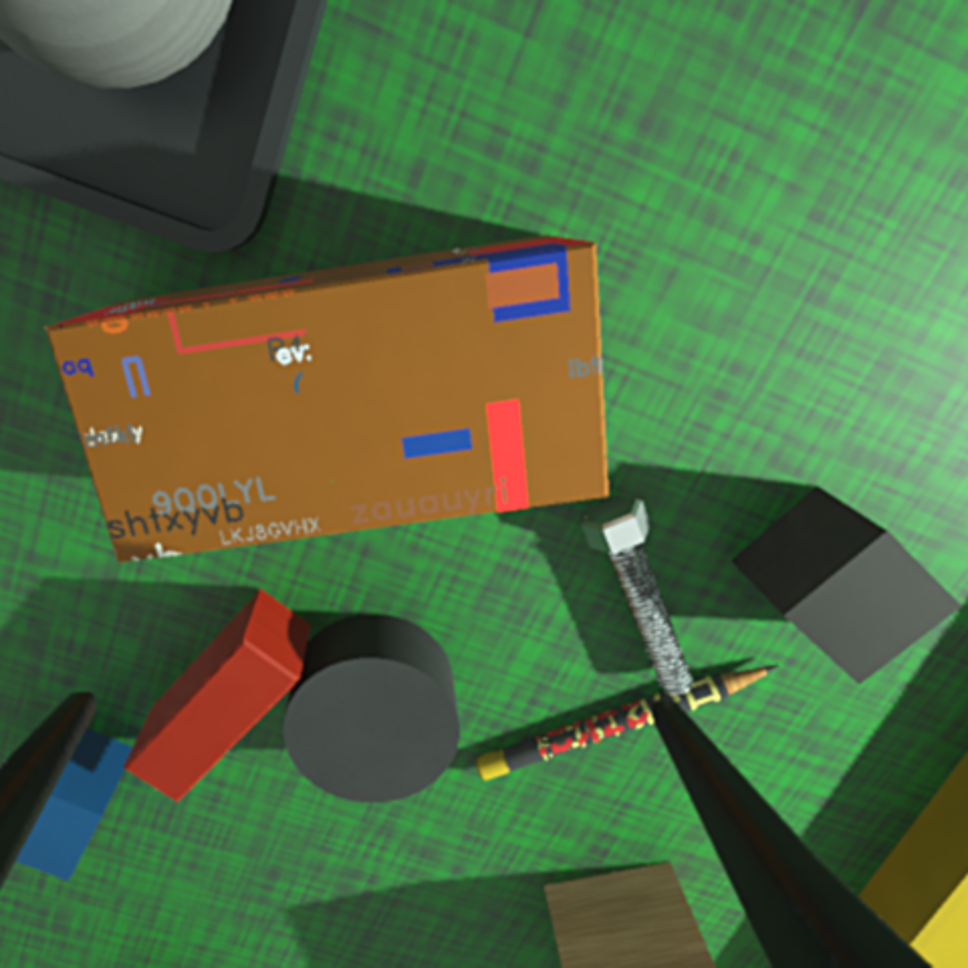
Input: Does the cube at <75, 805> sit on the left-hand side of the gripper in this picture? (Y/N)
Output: Y.
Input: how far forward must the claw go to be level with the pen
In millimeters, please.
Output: 86
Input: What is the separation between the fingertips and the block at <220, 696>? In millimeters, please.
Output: 88
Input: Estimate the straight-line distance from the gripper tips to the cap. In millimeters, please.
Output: 85
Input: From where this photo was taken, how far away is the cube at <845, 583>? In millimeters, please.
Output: 189
